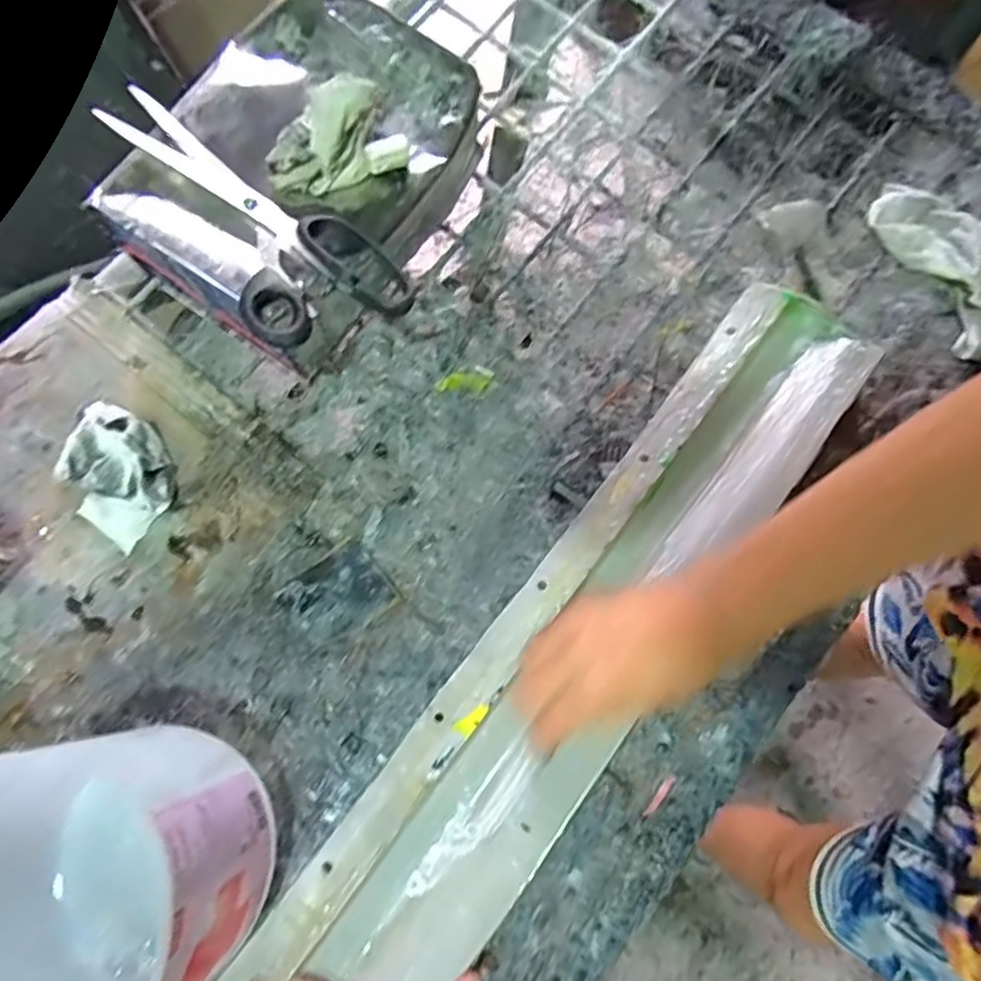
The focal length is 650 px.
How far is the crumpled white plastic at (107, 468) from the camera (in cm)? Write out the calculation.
Edges: (71, 430), (167, 510)
Actual span across the line of sight ≈ 8.9 cm
Apparent span = √((167 - 71)² + (510 - 430)²) = 125 px
Depth = focal length × actual span / apparent span = 650 × 8.9 / 125 = 46.3 cm
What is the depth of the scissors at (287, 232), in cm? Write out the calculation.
Edges: (126, 90), (410, 307)
Actual span across the line of sight ≈ 23.0 cm
Apparent span = √((410 - 126)² + (307 - 90)²) = 357 px
Depth = focal length × actual span / apparent span = 650 × 23.0 / 357 = 41.9 cm
